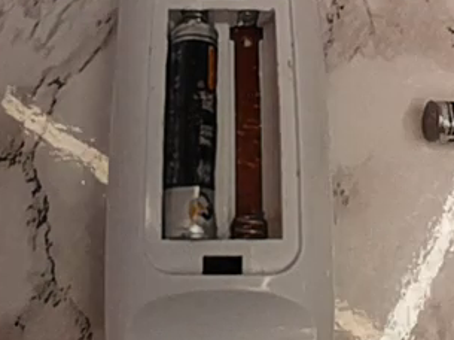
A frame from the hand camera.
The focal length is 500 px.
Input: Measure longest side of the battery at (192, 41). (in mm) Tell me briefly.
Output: Looks like 44 mm.
